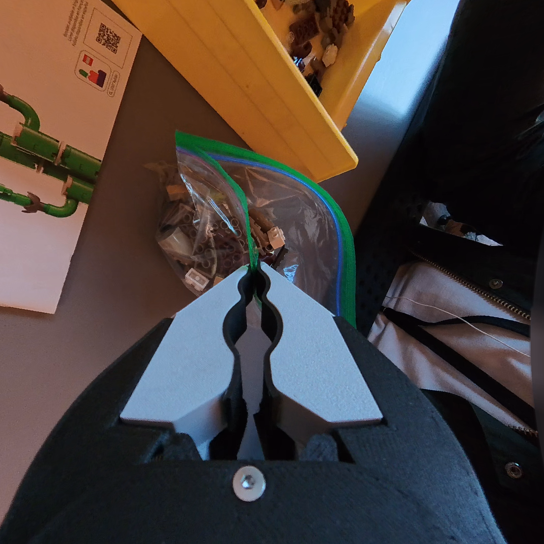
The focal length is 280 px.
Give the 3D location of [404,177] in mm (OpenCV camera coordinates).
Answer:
(172, -122, 386)

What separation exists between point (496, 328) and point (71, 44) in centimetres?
43.4

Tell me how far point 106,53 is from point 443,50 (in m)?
0.453

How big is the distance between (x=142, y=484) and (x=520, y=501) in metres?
0.335

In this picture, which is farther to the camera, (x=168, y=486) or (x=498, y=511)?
(x=498, y=511)

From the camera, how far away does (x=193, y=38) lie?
0.173 metres

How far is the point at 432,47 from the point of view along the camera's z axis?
40.8 cm

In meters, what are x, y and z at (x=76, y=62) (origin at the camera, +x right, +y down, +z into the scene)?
(-0.121, -0.127, 0.172)

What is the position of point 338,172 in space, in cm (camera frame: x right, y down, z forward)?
(4.7, -7.1, 21.0)

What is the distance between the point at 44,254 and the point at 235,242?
126 millimetres

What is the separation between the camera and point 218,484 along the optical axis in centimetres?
4.7

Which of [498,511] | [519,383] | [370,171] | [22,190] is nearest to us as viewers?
[22,190]

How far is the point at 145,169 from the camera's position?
20.3cm

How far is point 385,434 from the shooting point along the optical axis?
0.061m

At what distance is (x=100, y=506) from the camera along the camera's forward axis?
0.141 feet

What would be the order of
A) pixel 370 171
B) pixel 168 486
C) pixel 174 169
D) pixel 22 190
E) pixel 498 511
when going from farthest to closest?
pixel 370 171
pixel 498 511
pixel 174 169
pixel 22 190
pixel 168 486

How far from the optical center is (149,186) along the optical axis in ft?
0.676

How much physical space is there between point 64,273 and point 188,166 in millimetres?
121

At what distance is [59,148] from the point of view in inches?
6.71

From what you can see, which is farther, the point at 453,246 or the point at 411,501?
the point at 453,246

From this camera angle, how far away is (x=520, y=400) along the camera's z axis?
0.881ft

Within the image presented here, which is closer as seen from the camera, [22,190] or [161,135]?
[22,190]
